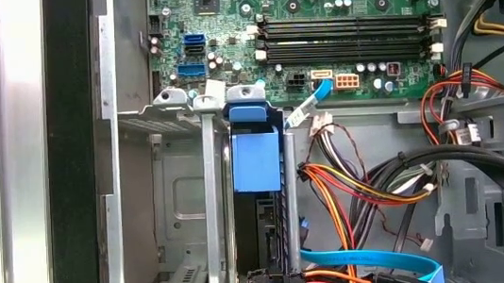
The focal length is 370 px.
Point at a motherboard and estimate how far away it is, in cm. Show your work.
Position in the image: (286, 4)
Opposite edges: (149, 10), (440, 10)
Apparent size = 440 - 149 = 291 px
True size ≈ 24.6 cm
Depth = focal length × true size / apparent size = 370 × 24.6 / 291 = 31.3 cm
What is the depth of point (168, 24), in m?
0.311
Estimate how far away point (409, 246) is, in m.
0.323
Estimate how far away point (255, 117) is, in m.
0.167
